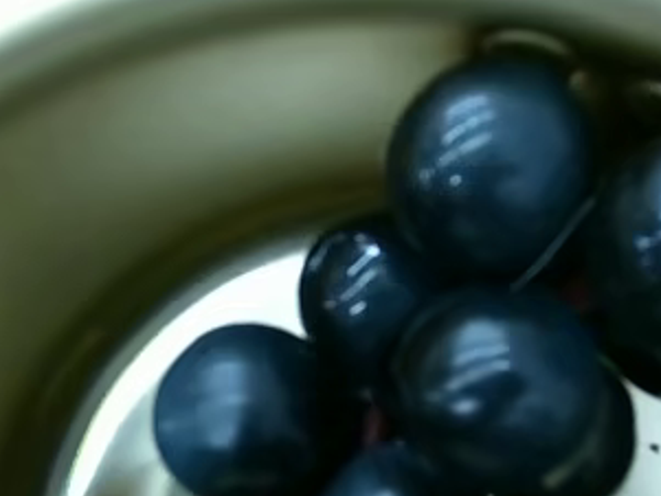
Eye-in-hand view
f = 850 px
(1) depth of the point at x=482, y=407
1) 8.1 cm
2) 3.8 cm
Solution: 1) 8.1 cm
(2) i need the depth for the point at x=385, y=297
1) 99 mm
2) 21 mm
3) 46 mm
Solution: 1) 99 mm
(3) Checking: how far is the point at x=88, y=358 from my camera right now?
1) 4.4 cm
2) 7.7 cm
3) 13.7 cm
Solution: 3) 13.7 cm
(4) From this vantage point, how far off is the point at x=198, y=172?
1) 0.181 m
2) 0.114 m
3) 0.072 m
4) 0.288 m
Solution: 2) 0.114 m
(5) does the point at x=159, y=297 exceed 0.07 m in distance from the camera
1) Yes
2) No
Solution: 1) Yes
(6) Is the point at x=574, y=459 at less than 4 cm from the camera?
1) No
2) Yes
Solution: 1) No
